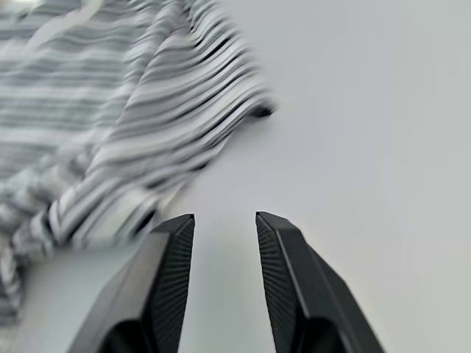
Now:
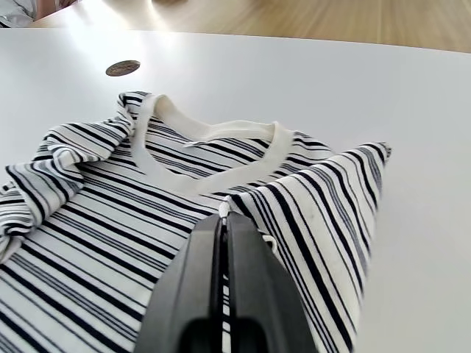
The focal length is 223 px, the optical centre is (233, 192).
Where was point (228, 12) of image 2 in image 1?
out of view
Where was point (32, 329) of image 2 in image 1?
out of view
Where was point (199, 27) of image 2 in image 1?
out of view
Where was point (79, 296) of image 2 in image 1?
out of view
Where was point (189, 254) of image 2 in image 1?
on the gripper
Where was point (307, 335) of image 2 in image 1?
on the gripper
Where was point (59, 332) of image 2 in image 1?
out of view
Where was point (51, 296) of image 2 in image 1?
out of view
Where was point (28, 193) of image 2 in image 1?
out of view
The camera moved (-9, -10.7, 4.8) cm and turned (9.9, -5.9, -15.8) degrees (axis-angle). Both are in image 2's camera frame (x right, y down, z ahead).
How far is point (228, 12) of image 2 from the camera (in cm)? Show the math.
Match in image 1: out of view, so can't triangulate
Depth ~ 42.9 cm
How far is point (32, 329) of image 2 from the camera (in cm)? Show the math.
Match in image 1: out of view, so can't triangulate
Depth ~ 11.4 cm
